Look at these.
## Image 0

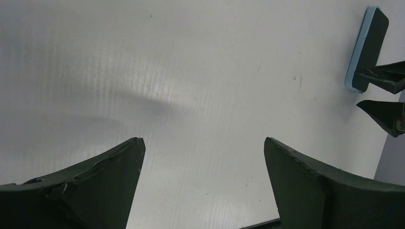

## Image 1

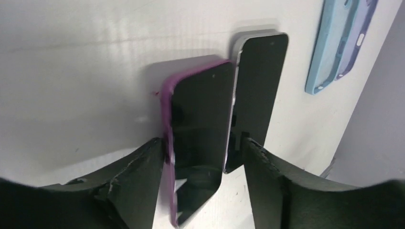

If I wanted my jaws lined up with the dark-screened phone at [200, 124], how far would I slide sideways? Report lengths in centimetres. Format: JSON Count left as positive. {"left_cm": 0.2}
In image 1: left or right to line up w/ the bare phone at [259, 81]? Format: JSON {"answer": "right"}
